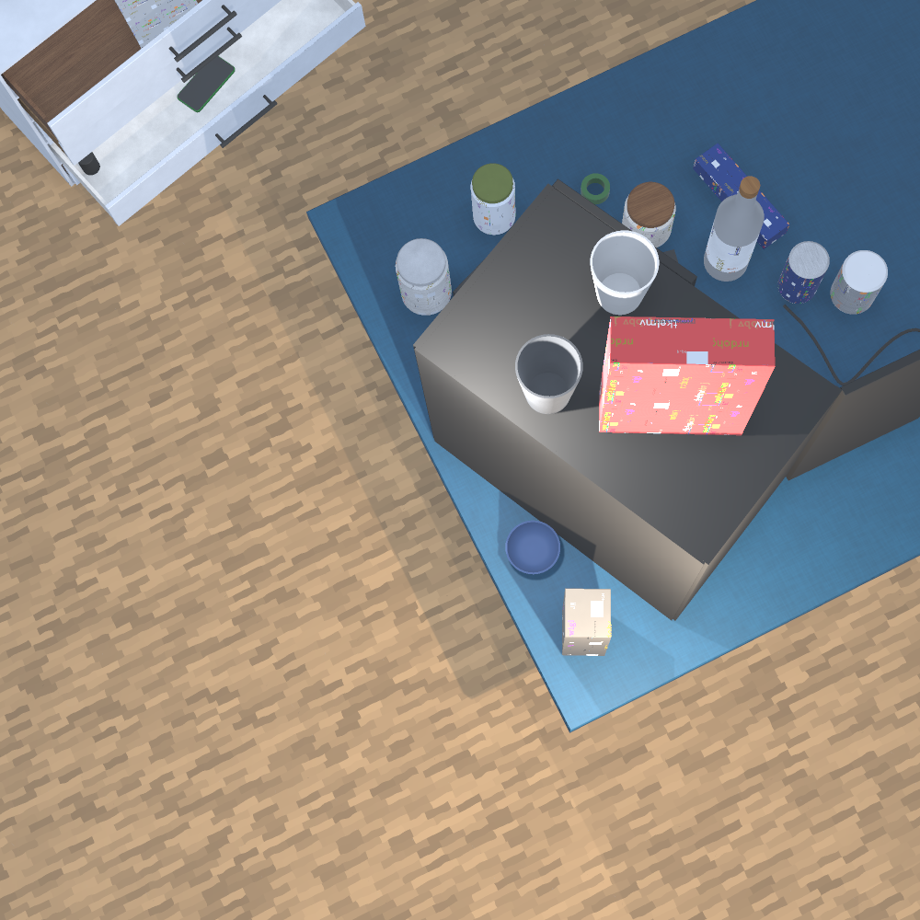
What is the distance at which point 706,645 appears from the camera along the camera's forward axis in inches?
96.57

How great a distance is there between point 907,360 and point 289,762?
1696 mm

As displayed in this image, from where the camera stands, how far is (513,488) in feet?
8.017

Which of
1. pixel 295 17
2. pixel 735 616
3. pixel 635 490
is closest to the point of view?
pixel 635 490

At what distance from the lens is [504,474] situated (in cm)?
239.6

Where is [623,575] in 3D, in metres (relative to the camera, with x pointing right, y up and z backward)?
(0.260, -0.184, -2.425)

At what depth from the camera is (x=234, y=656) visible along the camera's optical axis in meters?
3.290

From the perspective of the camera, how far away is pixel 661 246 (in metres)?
2.634

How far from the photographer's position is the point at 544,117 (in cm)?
270.8

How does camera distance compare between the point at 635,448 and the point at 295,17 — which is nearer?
the point at 635,448

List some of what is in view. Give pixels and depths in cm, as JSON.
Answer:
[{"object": "jar", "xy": [493, 199], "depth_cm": 251.8}]

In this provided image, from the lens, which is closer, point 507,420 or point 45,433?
point 507,420

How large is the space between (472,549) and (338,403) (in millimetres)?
453

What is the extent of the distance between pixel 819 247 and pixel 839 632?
106.4 cm

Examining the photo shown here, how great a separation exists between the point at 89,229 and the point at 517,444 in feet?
5.803

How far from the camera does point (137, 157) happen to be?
3.483 metres

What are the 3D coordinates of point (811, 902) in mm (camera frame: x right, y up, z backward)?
(718, -903, -3107)

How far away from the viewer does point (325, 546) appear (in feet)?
10.971
